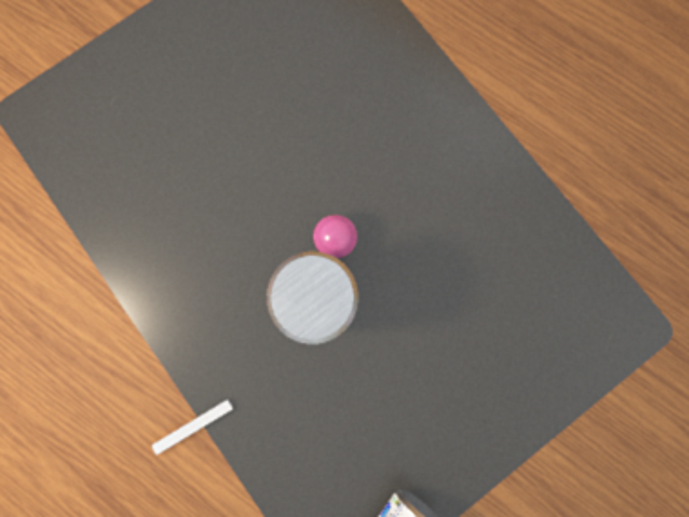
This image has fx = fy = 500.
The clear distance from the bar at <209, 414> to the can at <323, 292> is 9.5 cm.
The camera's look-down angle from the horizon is 85 degrees.
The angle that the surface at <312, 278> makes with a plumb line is 90 degrees.
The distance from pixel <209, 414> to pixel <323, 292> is 19.2 cm.
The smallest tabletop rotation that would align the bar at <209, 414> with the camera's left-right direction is 31 degrees.
